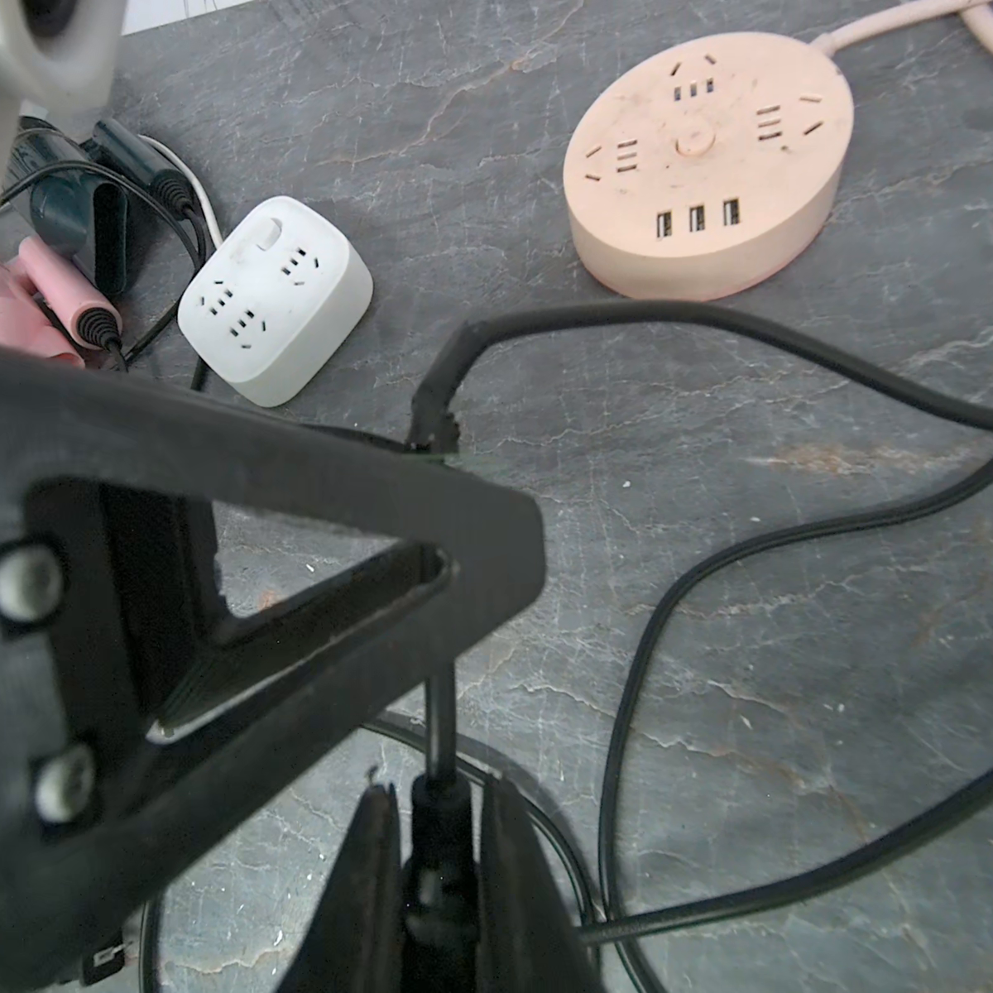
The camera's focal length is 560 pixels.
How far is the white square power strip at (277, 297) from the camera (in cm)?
28.6
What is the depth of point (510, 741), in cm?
21.1
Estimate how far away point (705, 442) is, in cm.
21.8
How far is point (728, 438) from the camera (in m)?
0.215
